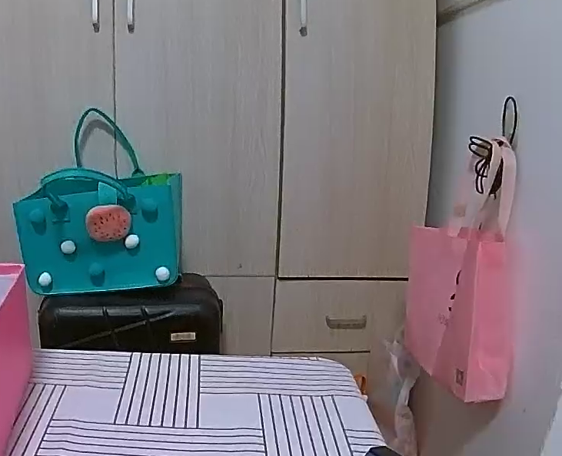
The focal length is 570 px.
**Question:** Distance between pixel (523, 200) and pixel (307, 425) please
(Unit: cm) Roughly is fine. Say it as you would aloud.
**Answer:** Sixty-two centimetres

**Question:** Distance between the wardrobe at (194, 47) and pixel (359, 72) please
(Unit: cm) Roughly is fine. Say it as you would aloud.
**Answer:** Thirty-six centimetres

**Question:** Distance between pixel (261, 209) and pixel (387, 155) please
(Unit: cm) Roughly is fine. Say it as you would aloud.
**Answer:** Thirty-two centimetres

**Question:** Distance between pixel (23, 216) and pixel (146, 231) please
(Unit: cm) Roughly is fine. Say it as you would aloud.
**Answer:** Twenty-four centimetres

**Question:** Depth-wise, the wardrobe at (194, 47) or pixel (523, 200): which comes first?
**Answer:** Pixel (523, 200)

